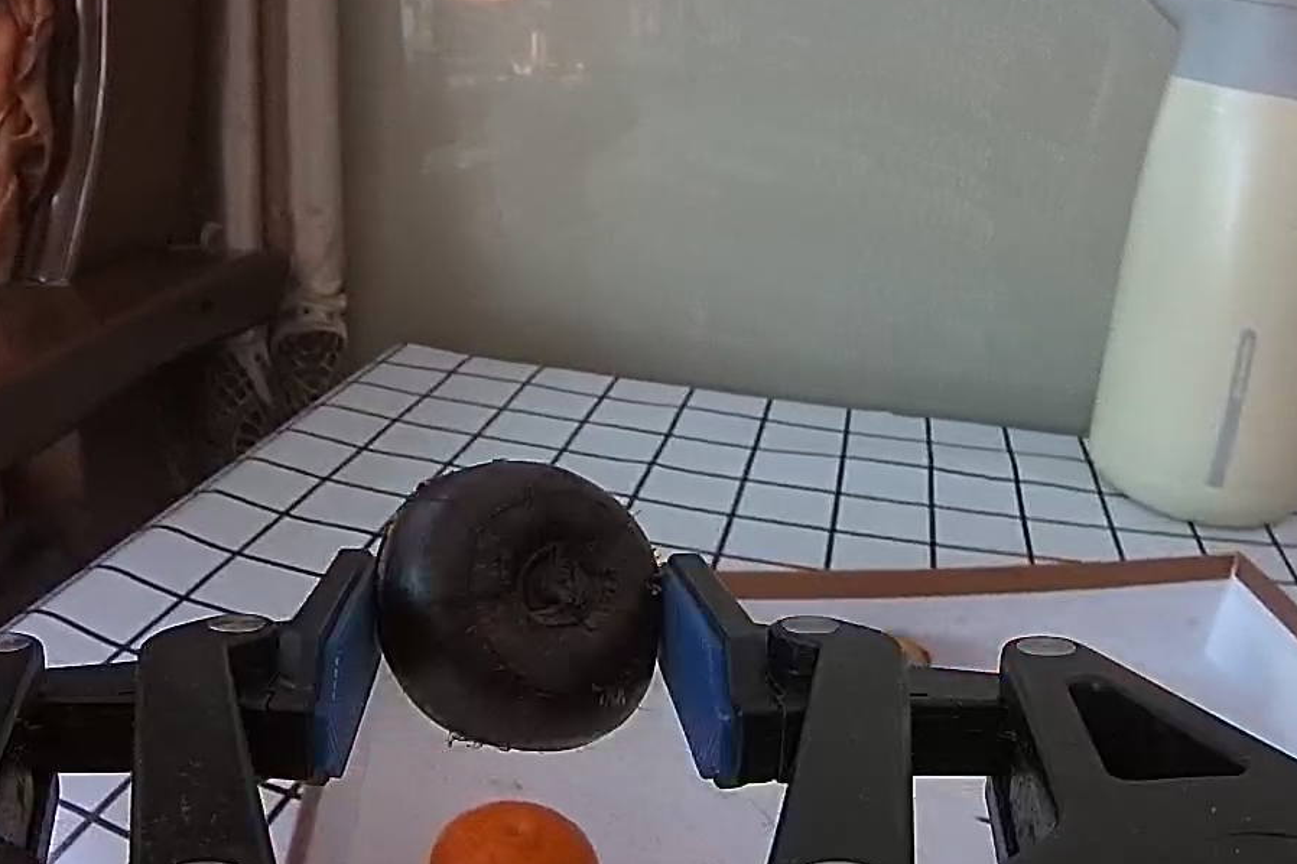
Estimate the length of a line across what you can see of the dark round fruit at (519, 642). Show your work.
Actual size ≈ 3.8 cm
Endpoints: (516, 461), (521, 750)
Size in pixels = √((521 − 516)² + (750 − 461)²) = 289 px
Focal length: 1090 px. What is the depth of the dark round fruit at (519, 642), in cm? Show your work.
Distance from the camera = focal length × actual size ÷ size in pixels = 1090 × 3.8 ÷ 289 = 14.3 cm
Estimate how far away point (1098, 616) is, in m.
0.35
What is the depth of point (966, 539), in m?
0.47
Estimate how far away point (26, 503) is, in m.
0.56
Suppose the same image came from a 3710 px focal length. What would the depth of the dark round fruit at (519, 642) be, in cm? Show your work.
Distance from the camera = focal length × actual size ÷ size in pixels = 3710 × 3.8 ÷ 289 = 48.8 cm
